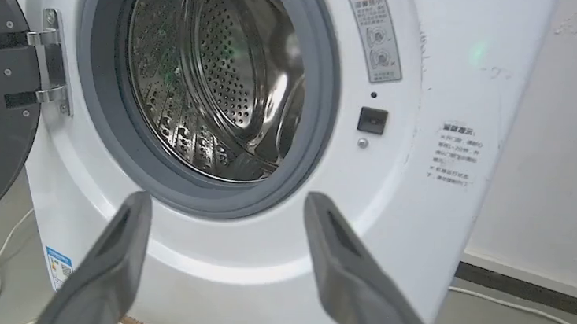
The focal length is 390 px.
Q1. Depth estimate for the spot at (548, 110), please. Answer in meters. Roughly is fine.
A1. 0.76 m

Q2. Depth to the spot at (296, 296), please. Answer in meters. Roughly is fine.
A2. 0.43 m

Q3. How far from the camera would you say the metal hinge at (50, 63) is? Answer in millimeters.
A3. 461 mm

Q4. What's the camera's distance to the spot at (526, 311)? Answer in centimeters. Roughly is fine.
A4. 86 cm

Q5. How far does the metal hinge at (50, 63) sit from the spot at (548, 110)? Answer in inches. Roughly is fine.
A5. 32 in

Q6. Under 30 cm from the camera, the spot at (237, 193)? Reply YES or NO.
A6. NO

